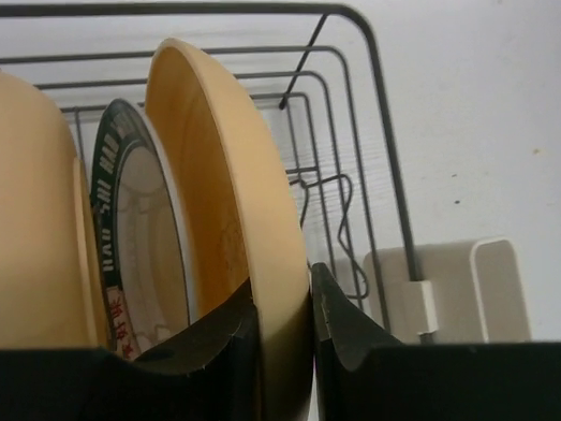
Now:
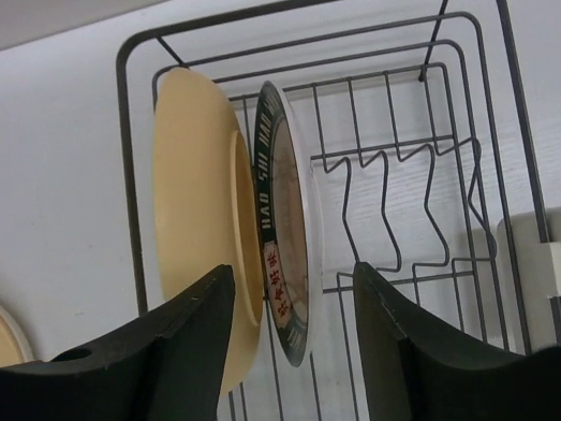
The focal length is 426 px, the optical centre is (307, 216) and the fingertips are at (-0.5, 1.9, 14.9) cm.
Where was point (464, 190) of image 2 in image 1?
[328, 222]
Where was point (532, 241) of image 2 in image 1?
[401, 278]
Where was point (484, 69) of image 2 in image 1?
[351, 104]
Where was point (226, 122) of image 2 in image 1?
[62, 141]
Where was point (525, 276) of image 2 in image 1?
[393, 313]
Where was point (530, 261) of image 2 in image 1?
[399, 299]
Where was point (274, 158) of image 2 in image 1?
[121, 187]
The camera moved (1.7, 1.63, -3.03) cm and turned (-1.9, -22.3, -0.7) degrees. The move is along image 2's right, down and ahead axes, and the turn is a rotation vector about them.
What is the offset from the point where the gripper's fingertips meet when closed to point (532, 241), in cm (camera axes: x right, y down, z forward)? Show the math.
In image 1: (401, 278)
Lens distortion: small
Without the rotation = (401, 278) rotated by (1.9, 22.3, 0.7) degrees = (601, 276)
Parallax in x = 601 - 532 = 69 px
Pixels from centre = 601 - 307 = 294 px
Depth = (focal length · move right - pixels from centre · move ahead) / parallax = (426 · 1.7 - 294 · (-3.03)) / 69 = (724.2 - (-890.82)) / 69 = 1615.02 / 69 = 23.4 cm
Right of the camera = (x - centre x) · depth / focal length = (532 - 307) · 23.4 / 426 = 12.4 cm
Down from the camera = (y - centre y) · depth / focal length = (241 - 216) · 23.4 / 426 = 1.4 cm
Offset = (right, down, depth) - fingertips = (12.4, 1.4, 23.4) - (-0.5, 1.9, 14.9) = (12.9, -0.5, 8.5) cm
Between the fingers? no
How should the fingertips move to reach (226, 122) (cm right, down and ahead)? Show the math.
In image 1: (62, 141)
Lens distortion: too large to triangulate
Estimated depth ≈ 21.9 cm
Right of the camera = (x - centre x) · depth / focal length = (226 - 307) · 21.9 / 426 = -4.2 cm
Down from the camera = (y - centre y) · depth / focal length = (122 - 216) · 21.9 / 426 = -4.8 cm
Offset = (right, down, depth) - fingertips = (-4.2, -4.8, 21.9) - (-0.5, 1.9, 14.9) = (-3.7, -6.7, 7.0) cm
Between the fingers? no
